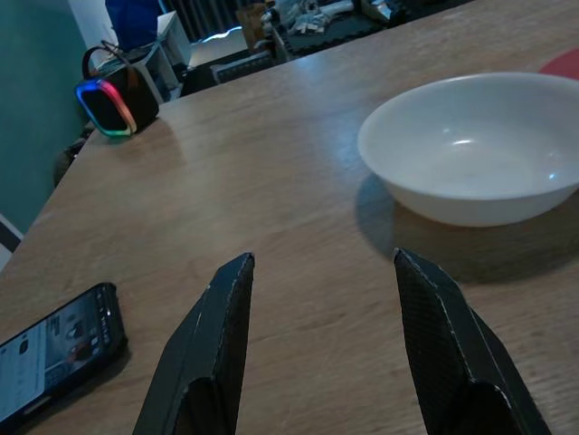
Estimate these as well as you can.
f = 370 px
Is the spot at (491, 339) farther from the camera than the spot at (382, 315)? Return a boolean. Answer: false
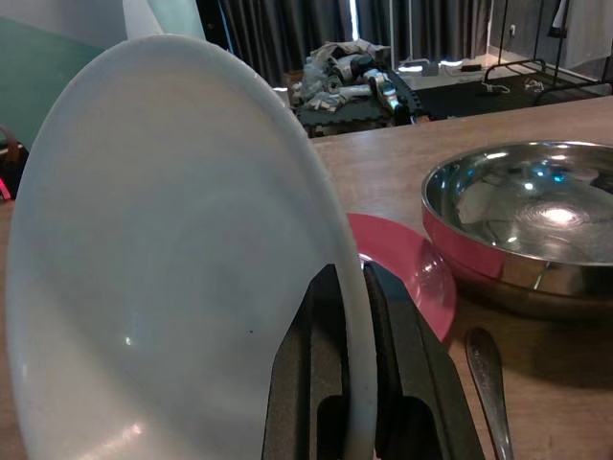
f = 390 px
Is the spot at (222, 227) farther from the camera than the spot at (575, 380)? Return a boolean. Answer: false
